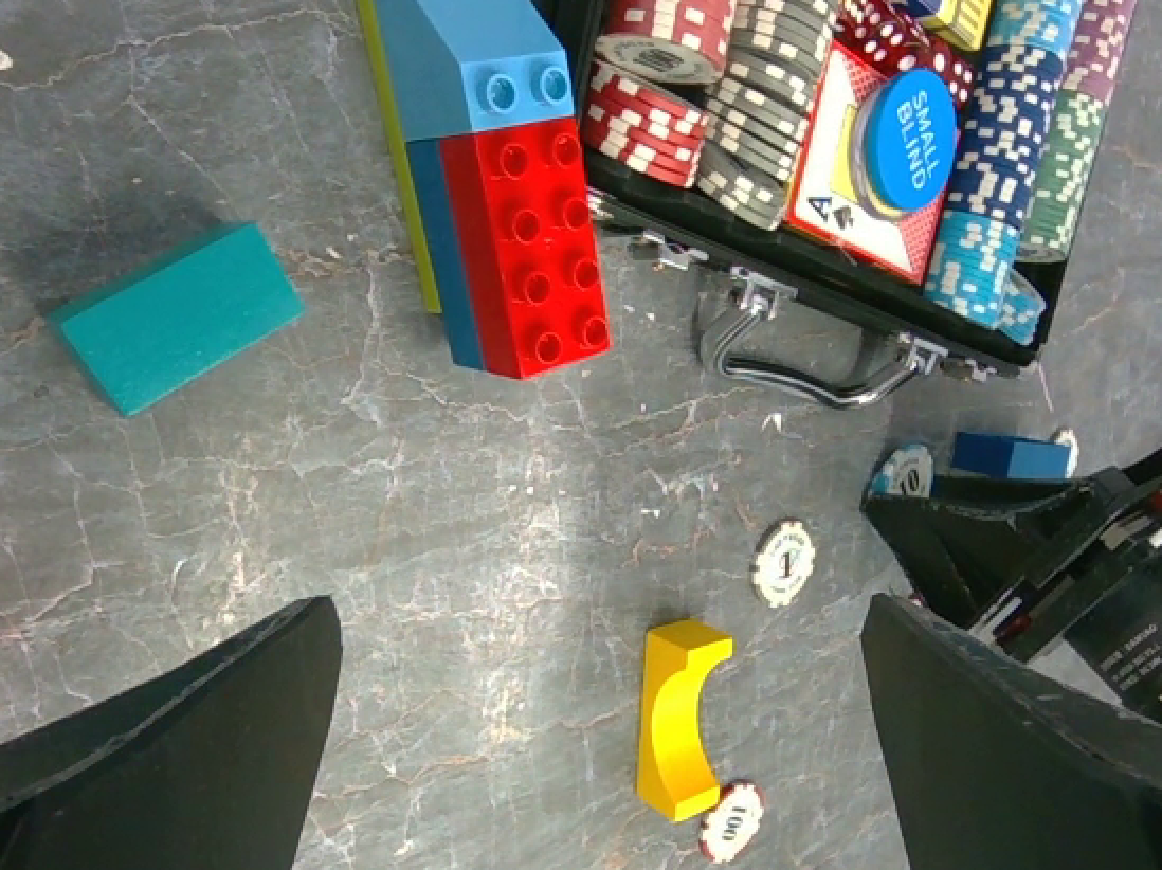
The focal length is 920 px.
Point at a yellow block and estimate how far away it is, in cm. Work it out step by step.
Location: (686, 648)
Endpoints: (673, 820), (691, 622)
Size in the image = √((691 - 673)² + (820 - 622)²) = 199 px
True size ≈ 8.1 cm
Distance from the camera = focal length × true size / size in the image = 920 × 8.1 / 199 = 37.4 cm
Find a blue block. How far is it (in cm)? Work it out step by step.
Location: (151, 331)
Endpoints: (84, 368), (275, 257)
Size in the image = √((275 - 84)² + (368 - 257)²) = 221 px
True size ≈ 5.0 cm
Distance from the camera = focal length × true size / size in the image = 920 × 5.0 / 221 = 20.8 cm
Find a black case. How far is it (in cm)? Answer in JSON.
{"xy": [856, 293], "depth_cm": 35.6}
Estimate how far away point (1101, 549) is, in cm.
34.4
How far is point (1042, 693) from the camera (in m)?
0.098
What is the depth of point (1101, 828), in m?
0.077
